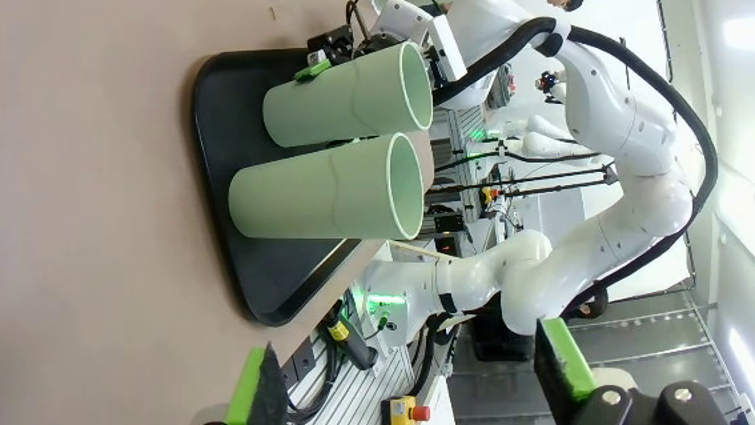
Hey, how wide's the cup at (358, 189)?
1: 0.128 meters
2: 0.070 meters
2
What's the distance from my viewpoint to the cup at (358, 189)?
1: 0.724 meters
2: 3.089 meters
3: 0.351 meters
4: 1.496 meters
3
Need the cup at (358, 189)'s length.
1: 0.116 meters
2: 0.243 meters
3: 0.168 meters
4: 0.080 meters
3
